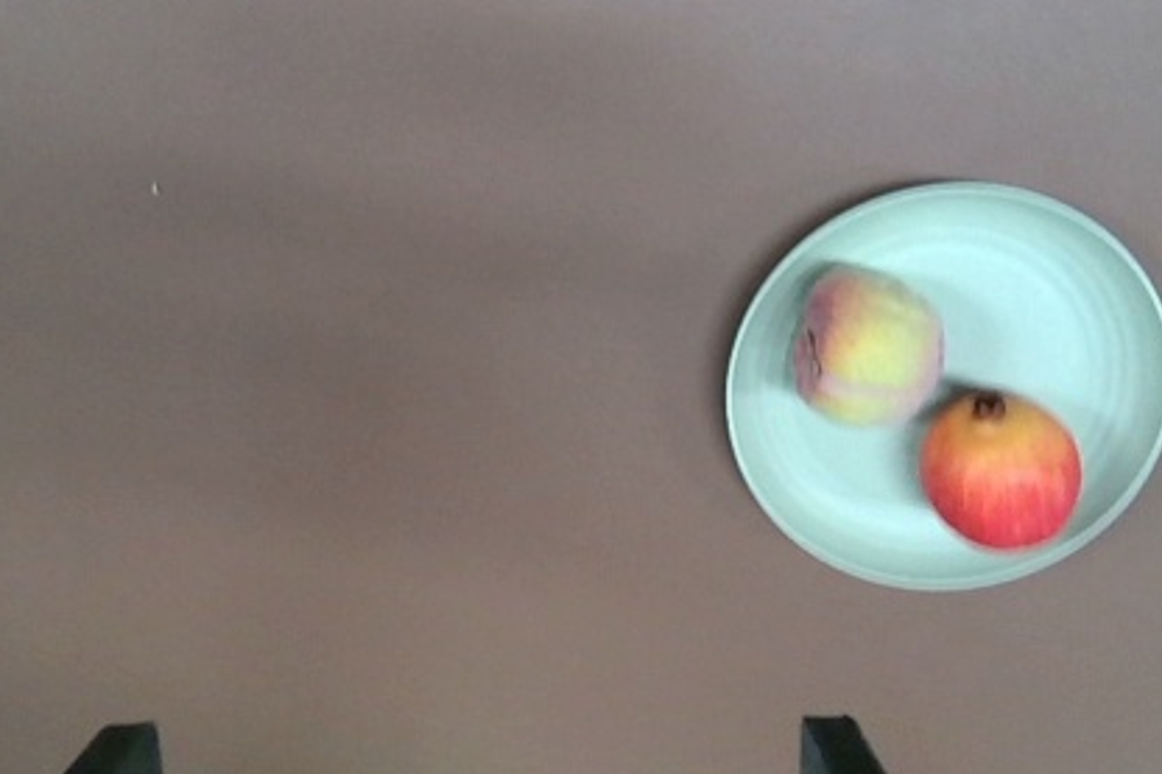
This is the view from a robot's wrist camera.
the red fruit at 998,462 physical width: 7.6 cm.
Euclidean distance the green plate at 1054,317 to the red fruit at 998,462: 9.1 cm.
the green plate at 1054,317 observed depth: 56.6 cm.
